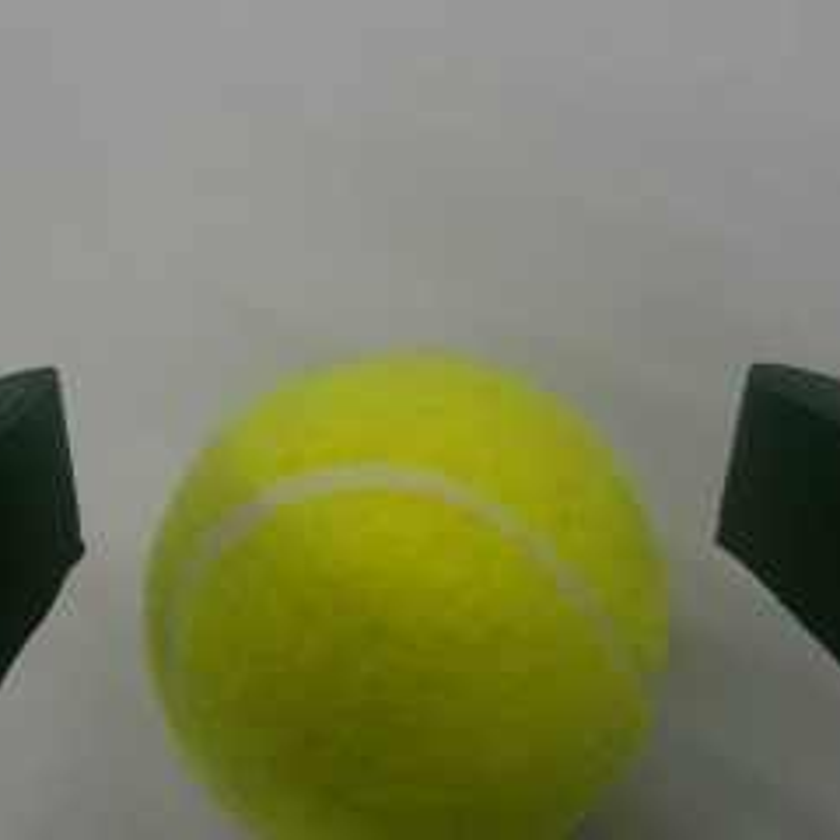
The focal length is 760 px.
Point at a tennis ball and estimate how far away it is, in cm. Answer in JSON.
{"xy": [411, 596], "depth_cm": 7.2}
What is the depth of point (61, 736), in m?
0.14
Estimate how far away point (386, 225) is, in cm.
16.8
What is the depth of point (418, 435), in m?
0.08
